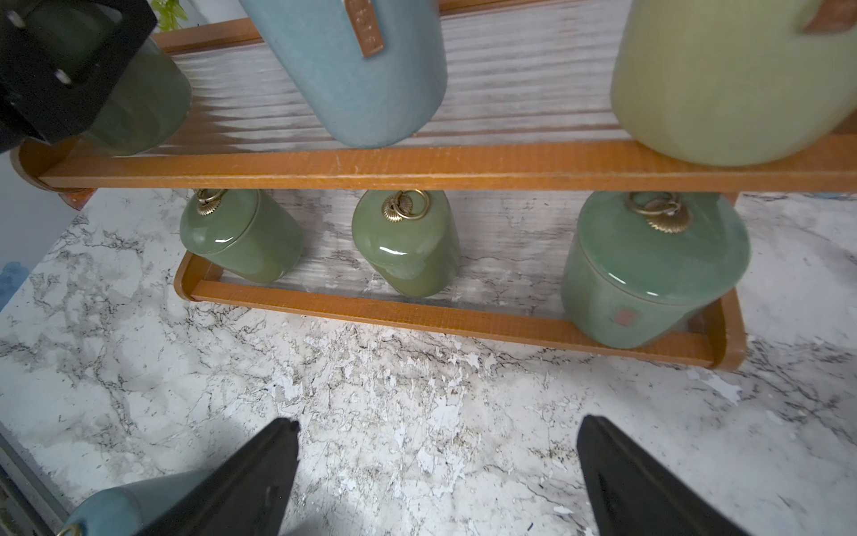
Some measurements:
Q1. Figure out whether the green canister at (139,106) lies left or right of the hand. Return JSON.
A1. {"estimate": "left"}

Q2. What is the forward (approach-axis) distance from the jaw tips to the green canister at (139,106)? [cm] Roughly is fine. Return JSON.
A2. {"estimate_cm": 14}

